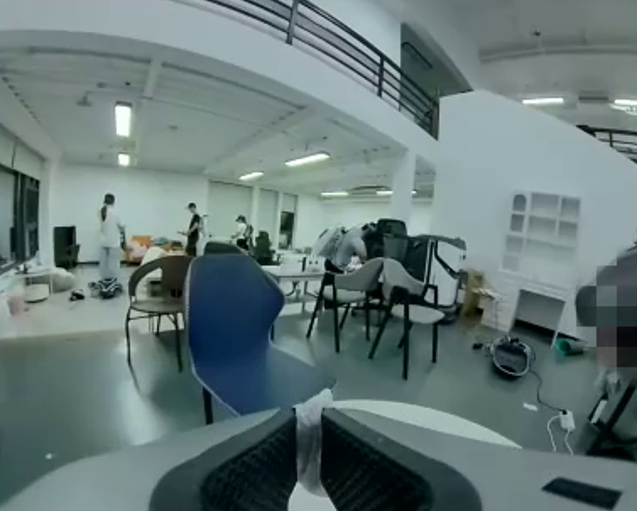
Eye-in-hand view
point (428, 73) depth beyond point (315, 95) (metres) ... 4.29
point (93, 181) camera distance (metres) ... 5.97
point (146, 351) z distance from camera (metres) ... 2.06
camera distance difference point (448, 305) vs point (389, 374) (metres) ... 1.65
